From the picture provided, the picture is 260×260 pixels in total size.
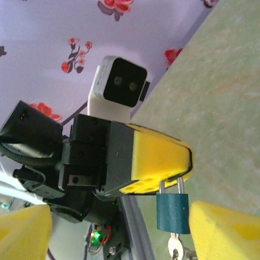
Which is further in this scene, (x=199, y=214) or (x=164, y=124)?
(x=164, y=124)

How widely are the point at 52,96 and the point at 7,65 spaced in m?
0.150

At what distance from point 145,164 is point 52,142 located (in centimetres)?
13.9

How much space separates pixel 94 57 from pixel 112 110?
45.9cm

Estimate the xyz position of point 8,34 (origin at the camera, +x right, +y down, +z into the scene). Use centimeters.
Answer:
(-32.7, -25.7, 54.3)

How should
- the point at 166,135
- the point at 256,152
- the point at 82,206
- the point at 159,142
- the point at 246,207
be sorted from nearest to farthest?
1. the point at 159,142
2. the point at 166,135
3. the point at 246,207
4. the point at 256,152
5. the point at 82,206

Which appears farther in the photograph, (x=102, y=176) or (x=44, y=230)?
(x=102, y=176)

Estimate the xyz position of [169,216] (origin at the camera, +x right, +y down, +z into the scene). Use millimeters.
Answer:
(26, 57, 140)

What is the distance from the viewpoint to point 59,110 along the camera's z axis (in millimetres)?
665

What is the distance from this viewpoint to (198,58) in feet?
1.593

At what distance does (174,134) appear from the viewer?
425mm

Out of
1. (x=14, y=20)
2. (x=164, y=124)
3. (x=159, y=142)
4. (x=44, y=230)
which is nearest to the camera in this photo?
(x=44, y=230)

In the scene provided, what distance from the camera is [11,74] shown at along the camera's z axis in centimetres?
58.8

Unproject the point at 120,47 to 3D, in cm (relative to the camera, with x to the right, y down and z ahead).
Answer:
(-2.8, -24.2, 62.0)

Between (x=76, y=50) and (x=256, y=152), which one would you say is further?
(x=76, y=50)

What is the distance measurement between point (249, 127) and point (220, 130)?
4.5 cm

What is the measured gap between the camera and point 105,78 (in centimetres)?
19.3

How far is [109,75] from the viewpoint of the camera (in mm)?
190

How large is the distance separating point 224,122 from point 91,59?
43.1cm

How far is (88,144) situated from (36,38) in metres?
0.510

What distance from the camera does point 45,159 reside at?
245 mm

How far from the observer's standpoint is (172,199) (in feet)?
0.460

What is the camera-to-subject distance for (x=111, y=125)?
17.6cm
